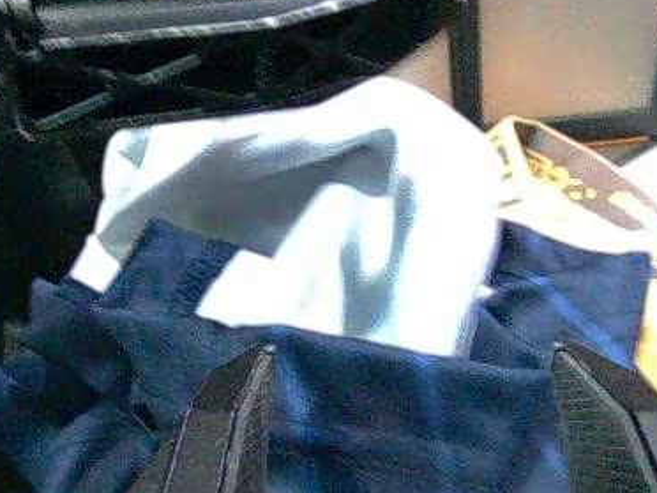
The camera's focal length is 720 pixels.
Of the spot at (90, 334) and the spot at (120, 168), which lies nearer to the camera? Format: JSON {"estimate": "spot at (90, 334)"}
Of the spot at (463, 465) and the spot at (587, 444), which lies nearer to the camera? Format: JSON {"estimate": "spot at (587, 444)"}
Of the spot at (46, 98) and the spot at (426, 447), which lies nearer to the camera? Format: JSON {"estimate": "spot at (46, 98)"}
